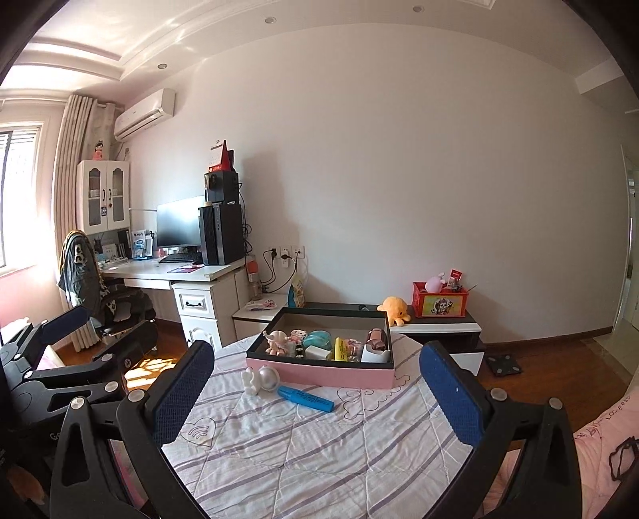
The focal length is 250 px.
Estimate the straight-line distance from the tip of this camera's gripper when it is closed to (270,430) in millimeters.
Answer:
286

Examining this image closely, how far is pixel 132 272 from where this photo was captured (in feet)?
4.664

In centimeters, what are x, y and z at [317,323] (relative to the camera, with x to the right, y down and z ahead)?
(0.7, 13.4, 65.6)

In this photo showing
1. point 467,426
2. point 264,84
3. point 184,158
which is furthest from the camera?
point 184,158

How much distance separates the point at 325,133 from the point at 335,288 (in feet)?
3.467

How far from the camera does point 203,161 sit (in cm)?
165.9

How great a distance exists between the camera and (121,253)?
6.471ft

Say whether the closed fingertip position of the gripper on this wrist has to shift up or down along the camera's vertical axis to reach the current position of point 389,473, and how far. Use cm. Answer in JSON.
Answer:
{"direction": "down", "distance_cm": 22.1}

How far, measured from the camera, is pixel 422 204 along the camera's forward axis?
142.4 centimetres

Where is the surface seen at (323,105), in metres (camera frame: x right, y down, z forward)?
(0.058, -1.143, 1.400)

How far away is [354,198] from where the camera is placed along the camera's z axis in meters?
1.507

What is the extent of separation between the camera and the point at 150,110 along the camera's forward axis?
4.801ft

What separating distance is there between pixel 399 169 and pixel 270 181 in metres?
0.863

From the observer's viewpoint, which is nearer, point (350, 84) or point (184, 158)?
point (350, 84)

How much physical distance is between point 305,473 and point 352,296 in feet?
4.719

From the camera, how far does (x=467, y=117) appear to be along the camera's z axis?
3.936 ft

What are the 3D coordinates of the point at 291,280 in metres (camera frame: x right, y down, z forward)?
(-0.159, 0.048, 1.693)

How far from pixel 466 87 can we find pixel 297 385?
2.040 meters

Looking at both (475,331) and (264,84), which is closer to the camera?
(475,331)

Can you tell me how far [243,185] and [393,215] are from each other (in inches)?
41.30

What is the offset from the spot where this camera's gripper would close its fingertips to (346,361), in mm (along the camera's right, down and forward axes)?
(54, 119, 284)

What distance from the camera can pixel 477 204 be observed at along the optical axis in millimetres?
1334

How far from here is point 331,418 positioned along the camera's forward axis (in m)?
0.347

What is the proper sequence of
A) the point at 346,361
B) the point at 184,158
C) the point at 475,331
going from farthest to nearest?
the point at 184,158
the point at 475,331
the point at 346,361

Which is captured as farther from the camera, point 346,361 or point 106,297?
point 106,297

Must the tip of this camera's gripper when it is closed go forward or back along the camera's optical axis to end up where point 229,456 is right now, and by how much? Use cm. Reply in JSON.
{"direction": "forward", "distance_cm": 13.1}

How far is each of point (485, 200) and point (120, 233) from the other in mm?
3244
